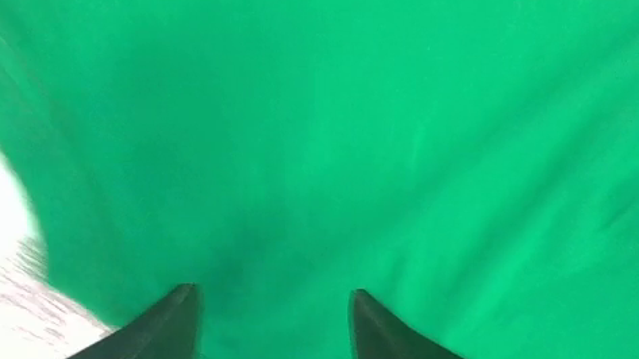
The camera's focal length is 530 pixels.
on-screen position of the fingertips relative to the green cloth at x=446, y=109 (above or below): Below
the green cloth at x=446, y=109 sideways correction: Right: 0.06 m
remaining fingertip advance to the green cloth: 0.07 m
